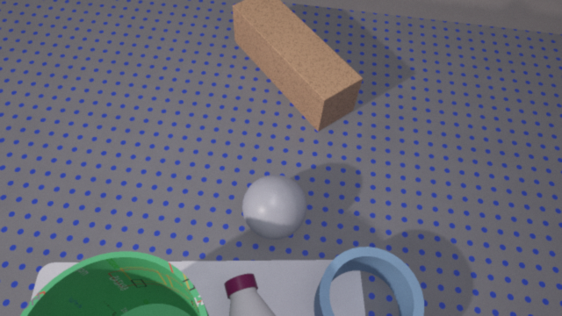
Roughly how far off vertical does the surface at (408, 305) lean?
about 0 deg
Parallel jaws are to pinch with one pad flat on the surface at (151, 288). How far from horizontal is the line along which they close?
about 6 deg
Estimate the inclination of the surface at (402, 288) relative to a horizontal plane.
about 90 deg
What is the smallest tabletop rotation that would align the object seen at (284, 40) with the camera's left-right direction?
about 54 deg
